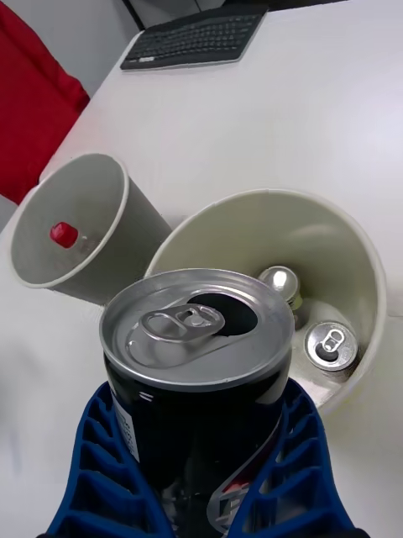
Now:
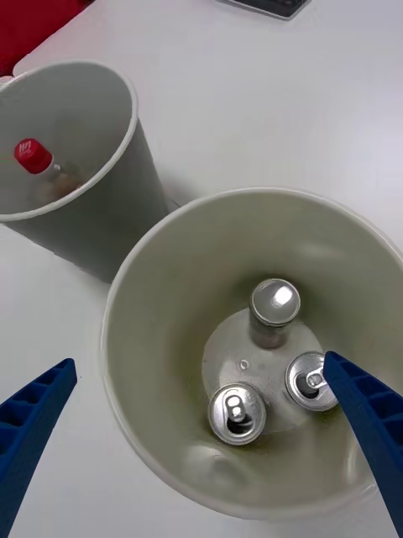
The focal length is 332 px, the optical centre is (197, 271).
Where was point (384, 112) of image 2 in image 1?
[340, 102]
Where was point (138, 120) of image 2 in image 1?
[130, 182]
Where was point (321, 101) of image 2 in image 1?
[284, 113]
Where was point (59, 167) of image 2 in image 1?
[86, 237]
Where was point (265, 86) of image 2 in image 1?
[234, 118]
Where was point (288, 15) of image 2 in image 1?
[236, 57]
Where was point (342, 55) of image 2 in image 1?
[291, 70]
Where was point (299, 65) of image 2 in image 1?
[257, 92]
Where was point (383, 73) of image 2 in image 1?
[329, 72]
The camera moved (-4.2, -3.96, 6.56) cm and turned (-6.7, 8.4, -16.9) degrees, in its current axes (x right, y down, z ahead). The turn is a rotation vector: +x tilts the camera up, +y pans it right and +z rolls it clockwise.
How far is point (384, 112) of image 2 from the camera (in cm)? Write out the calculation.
Same point in image 1: (340, 102)
Lens distortion: small
With the camera's turn undone = (340, 102) rotated by (6.7, -8.4, 16.9) degrees = (340, 106)
Parallax in x = 340 - 384 = -44 px
Pixels from centre = 340 - 197 = 143 px
Depth = (focal length * move right - pixels from centre * move ahead) / parallax = (332 * (-4.2) - 143 * 6.56) / (-44) = (-1394.4 - 938.08) / (-44) = -2332.48 / (-44) = 53.0 cm
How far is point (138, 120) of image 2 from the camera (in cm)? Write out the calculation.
Same point in image 1: (130, 182)
Lens distortion: small
With the camera's turn undone = (130, 182) rotated by (6.7, -8.4, 16.9) degrees = (112, 110)
Parallax in x = 112 - 138 = -26 px
Pixels from centre = 112 - 197 = -85 px
Depth = (focal length * move right - pixels from centre * move ahead) / parallax = (332 * (-4.2) - (-85) * 6.56) / (-26) = (-1394.4 - (-557.6)) / (-26) = -836.8 / (-26) = 32.2 cm
